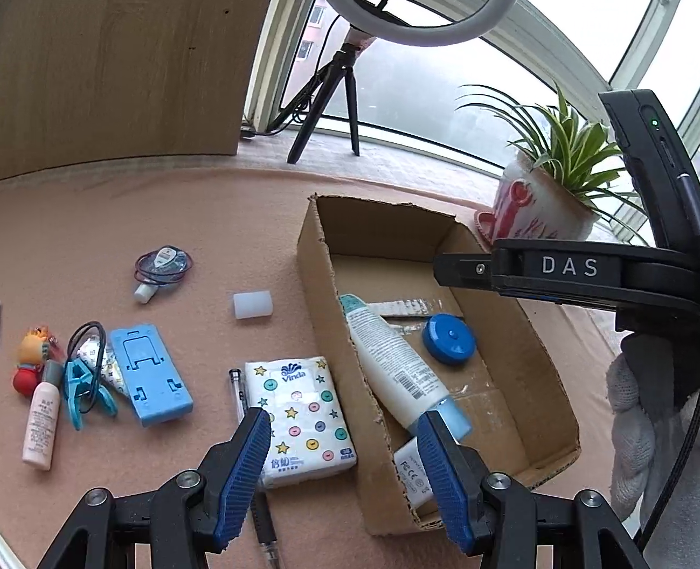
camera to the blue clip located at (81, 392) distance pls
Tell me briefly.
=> Maybe 14.8 cm.
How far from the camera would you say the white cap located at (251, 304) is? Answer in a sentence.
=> I'd estimate 24.2 cm.
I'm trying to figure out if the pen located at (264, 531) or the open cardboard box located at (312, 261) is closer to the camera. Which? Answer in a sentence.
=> Pretty sure it's the pen.
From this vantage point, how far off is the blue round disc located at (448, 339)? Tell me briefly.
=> Maybe 27.6 cm.
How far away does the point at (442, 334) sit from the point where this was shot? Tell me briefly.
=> 27.7 cm or so.
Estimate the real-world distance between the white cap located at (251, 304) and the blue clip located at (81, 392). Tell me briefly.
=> Around 14.2 cm.
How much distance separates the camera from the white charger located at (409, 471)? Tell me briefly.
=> Looks like 16.2 cm.
